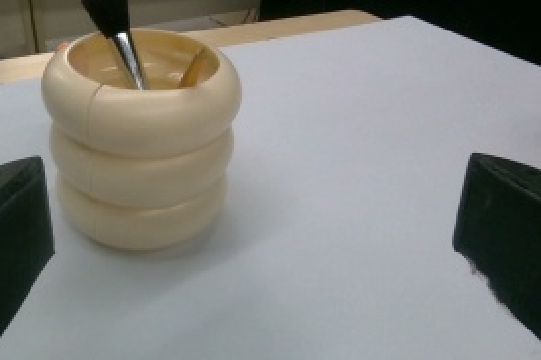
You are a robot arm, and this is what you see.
the brush @ <115, 20> to the thin wooden stick @ <191, 67> straight line (centimetres):
5
the brush @ <115, 20> vs the ringed holder @ <140, 144> farther:
brush
the ringed holder @ <140, 144> physical width (centimetres):
9
depth at the thin wooden stick @ <191, 67> (centimetres):
24
